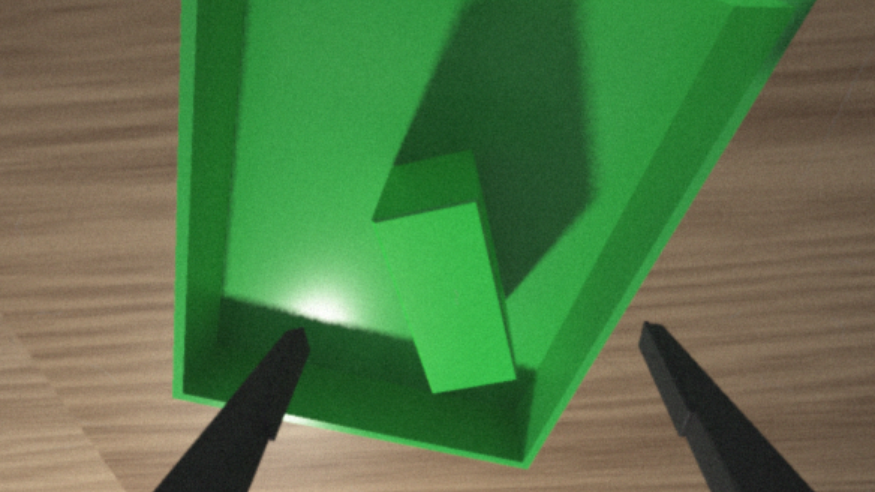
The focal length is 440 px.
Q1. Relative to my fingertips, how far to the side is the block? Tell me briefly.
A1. 0.7 cm left, approximately.

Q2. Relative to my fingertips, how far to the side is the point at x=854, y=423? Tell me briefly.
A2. 20.0 cm right, approximately.

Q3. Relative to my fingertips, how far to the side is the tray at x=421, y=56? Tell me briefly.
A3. 1.6 cm left, approximately.

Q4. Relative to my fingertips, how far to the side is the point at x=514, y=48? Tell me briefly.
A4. 1.4 cm right, approximately.

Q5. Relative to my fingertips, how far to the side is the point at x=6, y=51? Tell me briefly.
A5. 14.9 cm left, approximately.

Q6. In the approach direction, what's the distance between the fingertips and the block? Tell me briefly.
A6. About 2.6 cm.

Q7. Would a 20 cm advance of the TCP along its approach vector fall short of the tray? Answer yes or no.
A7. No.

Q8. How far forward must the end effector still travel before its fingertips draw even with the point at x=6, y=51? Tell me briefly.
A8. 7.4 cm ahead.

